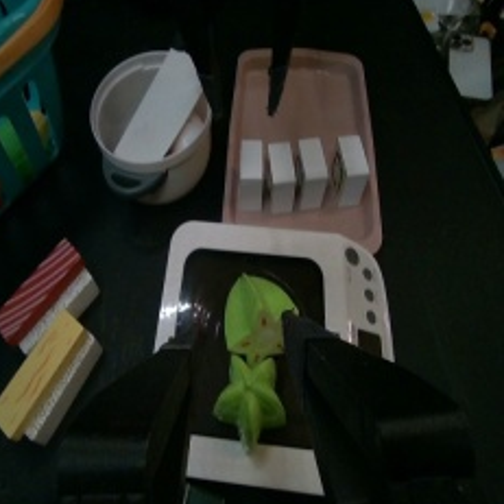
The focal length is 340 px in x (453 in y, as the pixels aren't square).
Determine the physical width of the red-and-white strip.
~1.0 inches.
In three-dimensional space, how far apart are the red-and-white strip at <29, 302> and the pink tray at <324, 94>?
~14.2 inches.
